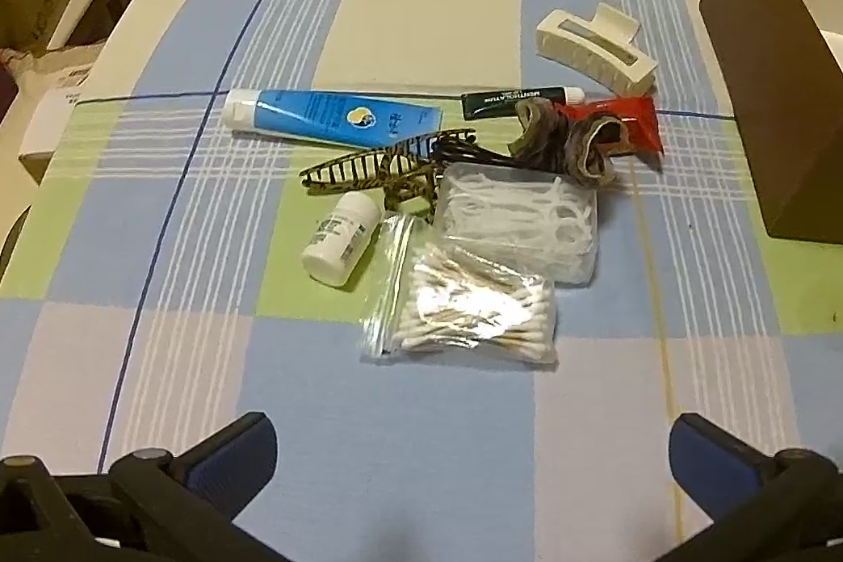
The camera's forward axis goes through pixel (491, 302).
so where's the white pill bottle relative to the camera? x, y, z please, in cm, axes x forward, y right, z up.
(30.6, -6.7, 2.1)
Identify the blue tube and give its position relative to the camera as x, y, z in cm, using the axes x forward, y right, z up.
(37.1, -7.4, 9.7)
